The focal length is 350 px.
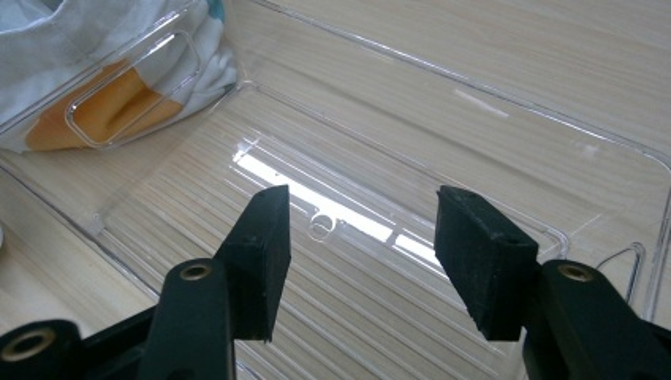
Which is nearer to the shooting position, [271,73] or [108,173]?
[108,173]

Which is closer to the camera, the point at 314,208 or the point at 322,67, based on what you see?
the point at 314,208

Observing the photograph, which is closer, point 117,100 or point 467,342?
point 467,342

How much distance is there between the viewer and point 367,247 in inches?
8.02

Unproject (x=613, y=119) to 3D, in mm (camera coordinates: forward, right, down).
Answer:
(248, 202, -51)

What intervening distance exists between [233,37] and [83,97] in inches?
5.94

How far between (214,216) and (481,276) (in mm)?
179

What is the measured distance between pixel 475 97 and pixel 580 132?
76 millimetres

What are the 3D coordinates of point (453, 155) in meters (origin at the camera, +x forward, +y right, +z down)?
(0.236, 0.081, -0.023)

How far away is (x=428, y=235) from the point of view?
20.7cm

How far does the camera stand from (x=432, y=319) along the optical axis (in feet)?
0.60

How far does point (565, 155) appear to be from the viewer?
233 mm

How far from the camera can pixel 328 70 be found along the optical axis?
0.28m

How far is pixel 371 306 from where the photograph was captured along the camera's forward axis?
0.19 metres

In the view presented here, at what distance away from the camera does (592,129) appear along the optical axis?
9.61 inches

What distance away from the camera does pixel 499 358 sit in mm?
171

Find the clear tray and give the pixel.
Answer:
(443, 103)

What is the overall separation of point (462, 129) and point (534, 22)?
15.1cm
